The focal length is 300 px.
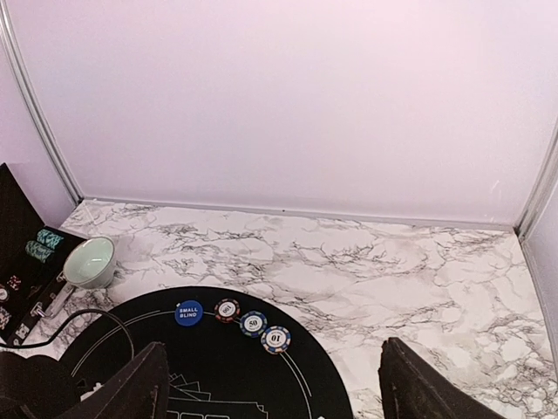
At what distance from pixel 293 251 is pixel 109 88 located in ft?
1.70

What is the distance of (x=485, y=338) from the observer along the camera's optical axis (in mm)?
344

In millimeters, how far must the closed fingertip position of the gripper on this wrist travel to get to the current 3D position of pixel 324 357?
329

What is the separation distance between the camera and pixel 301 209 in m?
0.63

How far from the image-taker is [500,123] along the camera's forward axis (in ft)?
1.31

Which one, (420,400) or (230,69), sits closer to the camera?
(420,400)

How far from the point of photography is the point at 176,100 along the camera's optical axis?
1.776 ft

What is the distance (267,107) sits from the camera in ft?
1.67

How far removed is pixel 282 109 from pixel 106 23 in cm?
39.6

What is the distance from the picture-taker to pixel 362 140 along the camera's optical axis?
50.1 cm

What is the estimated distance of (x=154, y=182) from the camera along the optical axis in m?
0.70

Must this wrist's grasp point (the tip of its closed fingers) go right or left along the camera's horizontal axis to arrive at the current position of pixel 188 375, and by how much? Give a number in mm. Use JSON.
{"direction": "left", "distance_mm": 119}

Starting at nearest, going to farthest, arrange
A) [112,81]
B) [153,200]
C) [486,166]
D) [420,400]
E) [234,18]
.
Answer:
1. [420,400]
2. [234,18]
3. [486,166]
4. [112,81]
5. [153,200]

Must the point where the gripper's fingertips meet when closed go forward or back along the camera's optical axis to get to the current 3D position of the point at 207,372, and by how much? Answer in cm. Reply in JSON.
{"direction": "forward", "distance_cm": 28.2}

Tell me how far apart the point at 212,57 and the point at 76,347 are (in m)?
0.56

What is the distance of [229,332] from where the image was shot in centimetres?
42.5

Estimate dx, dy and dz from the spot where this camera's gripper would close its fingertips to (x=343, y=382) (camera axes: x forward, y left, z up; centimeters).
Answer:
(25.2, -9.3, -18.0)

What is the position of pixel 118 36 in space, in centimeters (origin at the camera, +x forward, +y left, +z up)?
(47.0, 30.0, 33.4)

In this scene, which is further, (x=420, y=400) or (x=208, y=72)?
(x=208, y=72)

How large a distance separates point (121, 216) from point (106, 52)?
0.39 metres

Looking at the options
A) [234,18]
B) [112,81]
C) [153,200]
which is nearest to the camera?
[234,18]

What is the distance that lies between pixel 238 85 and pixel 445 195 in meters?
0.44

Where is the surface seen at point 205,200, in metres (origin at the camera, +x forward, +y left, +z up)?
(0.681, 0.153, 0.016)

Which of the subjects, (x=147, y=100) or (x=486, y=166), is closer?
(x=486, y=166)

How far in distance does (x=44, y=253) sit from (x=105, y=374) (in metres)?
0.37

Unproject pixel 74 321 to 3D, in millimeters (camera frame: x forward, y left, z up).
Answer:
(457, 373, -216)

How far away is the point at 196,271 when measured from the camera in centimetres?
53.0
